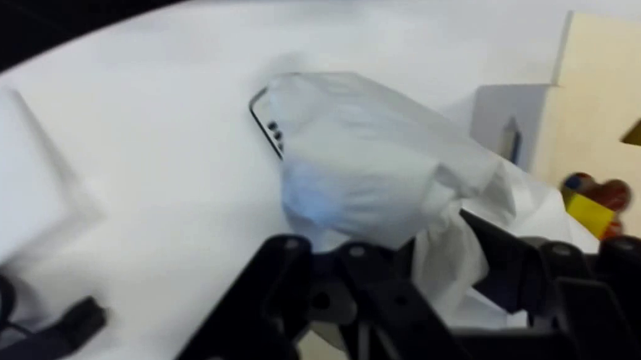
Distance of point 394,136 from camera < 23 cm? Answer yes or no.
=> yes
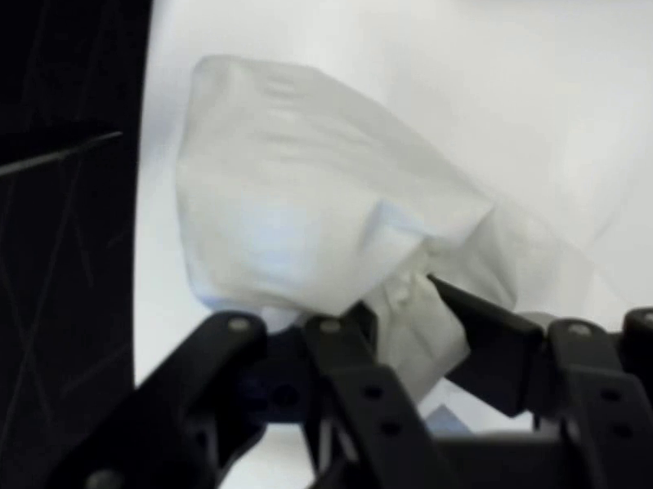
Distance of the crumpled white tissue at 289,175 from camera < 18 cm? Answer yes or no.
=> yes
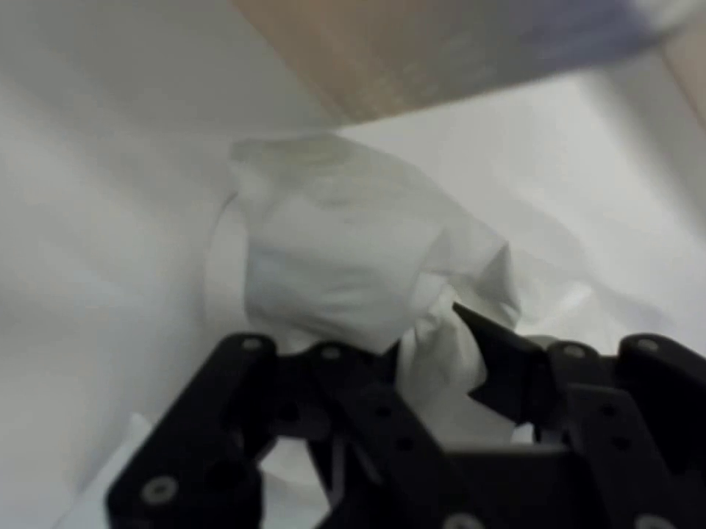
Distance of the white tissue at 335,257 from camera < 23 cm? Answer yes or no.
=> yes
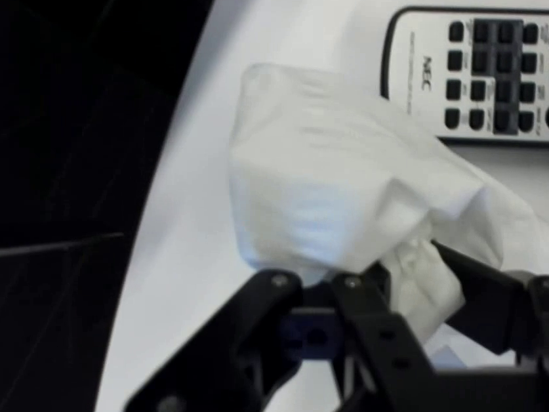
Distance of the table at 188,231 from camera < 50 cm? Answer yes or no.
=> yes
